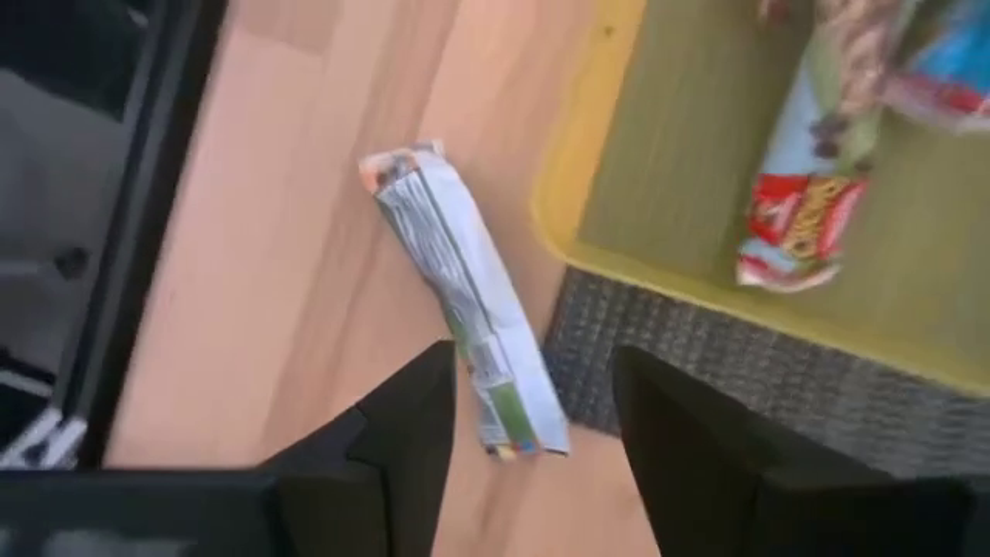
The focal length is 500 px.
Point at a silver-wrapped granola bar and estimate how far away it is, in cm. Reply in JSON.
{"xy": [461, 294], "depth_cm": 20.5}
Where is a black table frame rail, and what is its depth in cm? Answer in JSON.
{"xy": [147, 217], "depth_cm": 22.1}
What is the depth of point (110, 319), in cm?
22.5
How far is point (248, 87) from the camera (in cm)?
21.8
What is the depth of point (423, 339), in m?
0.219
